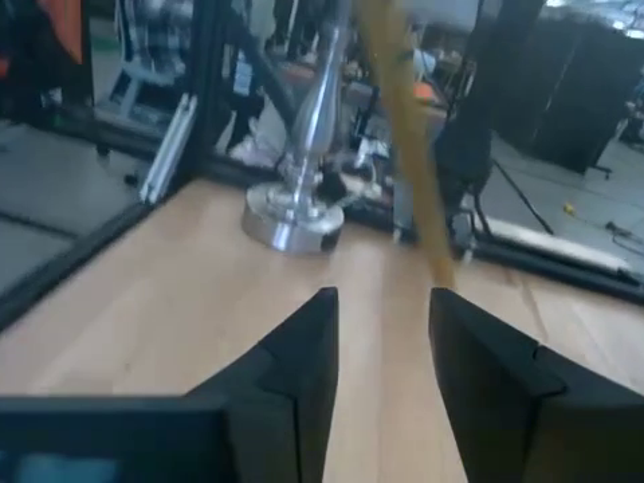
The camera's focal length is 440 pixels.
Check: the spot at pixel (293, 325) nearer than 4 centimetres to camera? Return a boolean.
false
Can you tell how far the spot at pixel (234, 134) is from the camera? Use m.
~0.62 metres
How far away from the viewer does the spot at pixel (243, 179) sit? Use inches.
~25 inches
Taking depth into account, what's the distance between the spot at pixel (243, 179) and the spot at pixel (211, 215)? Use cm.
~10 centimetres
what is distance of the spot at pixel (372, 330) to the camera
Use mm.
~427 millimetres
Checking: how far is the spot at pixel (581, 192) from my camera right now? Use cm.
~454 centimetres
